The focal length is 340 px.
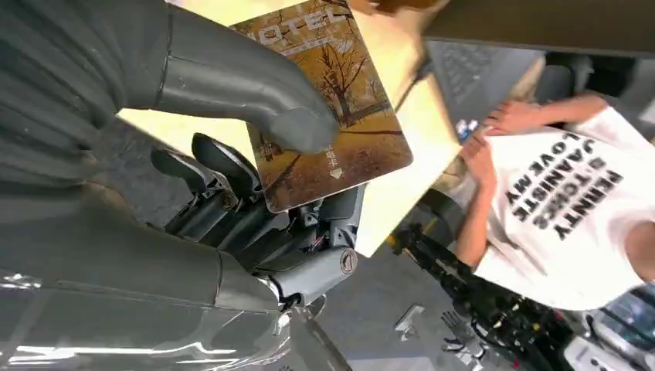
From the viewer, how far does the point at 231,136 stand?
13.38 inches

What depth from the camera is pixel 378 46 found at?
40.6cm

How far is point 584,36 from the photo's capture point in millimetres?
251

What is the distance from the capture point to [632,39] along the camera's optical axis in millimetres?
224

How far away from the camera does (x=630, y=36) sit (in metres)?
0.225

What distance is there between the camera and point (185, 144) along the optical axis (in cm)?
31.4

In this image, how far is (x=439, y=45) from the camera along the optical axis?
436 millimetres

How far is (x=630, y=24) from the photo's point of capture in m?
0.228

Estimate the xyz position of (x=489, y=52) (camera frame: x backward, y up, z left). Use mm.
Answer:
(-505, 207, -245)

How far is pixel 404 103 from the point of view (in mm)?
489
